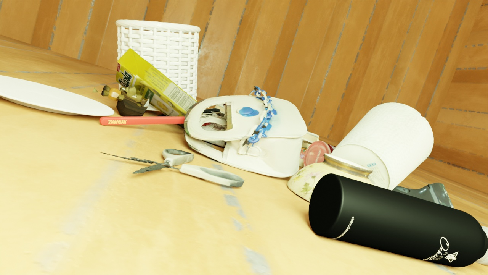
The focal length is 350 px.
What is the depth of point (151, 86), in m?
0.672
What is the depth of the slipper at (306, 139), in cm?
76.8
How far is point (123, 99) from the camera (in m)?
0.625
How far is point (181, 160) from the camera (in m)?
0.400
